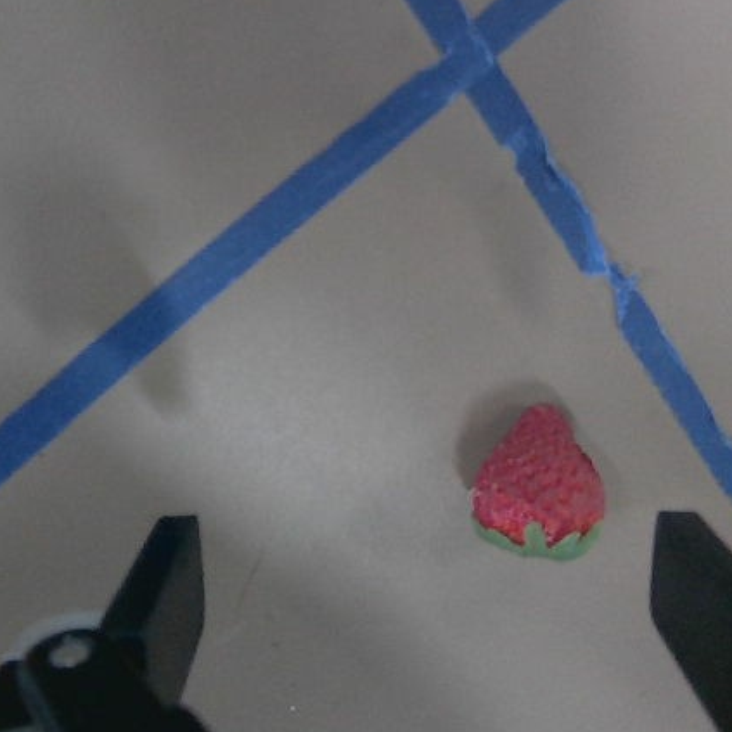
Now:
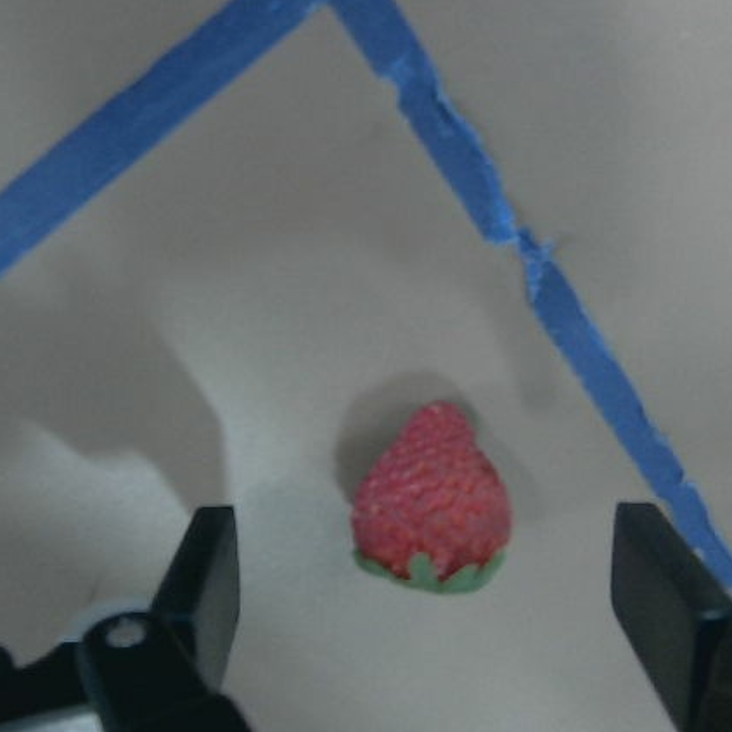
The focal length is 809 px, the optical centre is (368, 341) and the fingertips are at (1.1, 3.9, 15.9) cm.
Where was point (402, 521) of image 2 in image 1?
[518, 497]
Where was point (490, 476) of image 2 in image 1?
[587, 464]
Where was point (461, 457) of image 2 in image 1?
[563, 448]
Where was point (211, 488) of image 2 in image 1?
[359, 469]
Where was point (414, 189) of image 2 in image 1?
[526, 232]
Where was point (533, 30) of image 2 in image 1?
[623, 108]
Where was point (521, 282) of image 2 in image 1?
[611, 307]
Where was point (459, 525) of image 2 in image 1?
[564, 500]
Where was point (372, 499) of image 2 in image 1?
[492, 479]
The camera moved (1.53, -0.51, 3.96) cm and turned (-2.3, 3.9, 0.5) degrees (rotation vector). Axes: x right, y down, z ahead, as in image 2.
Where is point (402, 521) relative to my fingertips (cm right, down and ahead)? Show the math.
In image 1: (518, 497)
Lens distortion: small
Corrected for the turn = (518, 497) rotated by (2.3, -3.9, -0.5) degrees = (462, 461)
Disparity in x = 462 - 402 = 60 px
Pixels from centre = 462 - 368 = 94 px
Depth = (focal length × move right - pixels from centre × move ahead) / disparity = (809 × 1.53 - 94 × 3.96) / 60 = (1237.77 - 372.24) / 60 = 865.53 / 60 = 14.4 cm
Right of the camera = (x - centre x) × depth / focal length = (402 - 368) × 14.4 / 809 = 0.6 cm
Down from the camera = (y - centre y) × depth / focal length = (521 - 341) × 14.4 / 809 = 3.2 cm
From the fingertips = (right, down, depth) - fingertips = (0.6, 3.2, 14.4) - (1.1, 3.9, 15.9) = (-0.5, -0.7, -1.5) cm
Between the fingers? yes
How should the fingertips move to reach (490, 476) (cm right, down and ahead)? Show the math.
In image 1: (587, 464)
Lens distortion: small
Corrected for the turn = (587, 464) rotated by (2.3, -3.9, -0.5) degrees = (529, 428)
Disparity in y = 428 - 476 = -48 px
Pixels from centre = 428 - 341 = 87 px
Depth = (focal length × move down - pixels from centre × move ahead) / disparity = (809 × (-0.51) - 87 × 3.96) / (-48) = (-412.59 - 344.52) / (-48) = -757.11 / (-48) = 15.8 cm
Right of the camera = (x - centre x) × depth / focal length = (490 - 368) × 15.8 / 809 = 2.4 cm
Down from the camera = (y - centre y) × depth / focal length = (476 - 341) × 15.8 / 809 = 2.6 cm
From the fingertips = (right, down, depth) - fingertips = (2.4, 2.6, 15.8) - (1.1, 3.9, 15.9) = (1.3, -1.3, -0.1) cm
Between the fingers? maybe
